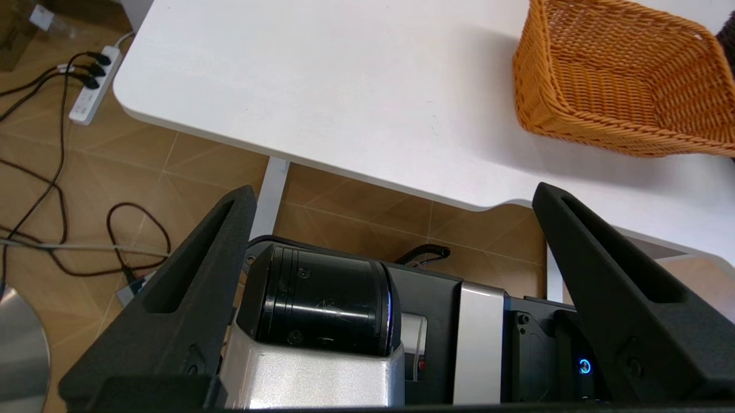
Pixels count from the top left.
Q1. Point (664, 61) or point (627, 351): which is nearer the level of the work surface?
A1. Point (664, 61) is lower.

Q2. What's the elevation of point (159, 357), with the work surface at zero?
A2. Its height is 273 mm.

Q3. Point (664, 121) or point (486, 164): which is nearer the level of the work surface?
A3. It's point (486, 164).

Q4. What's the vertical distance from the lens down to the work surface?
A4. It's 349 mm up.

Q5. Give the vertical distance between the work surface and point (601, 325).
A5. It's 274 mm up.

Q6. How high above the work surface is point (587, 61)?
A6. Its height is 19 mm.

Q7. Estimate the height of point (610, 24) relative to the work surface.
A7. Its height is 68 mm.

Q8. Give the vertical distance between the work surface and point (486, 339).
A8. It's 0 mm up.

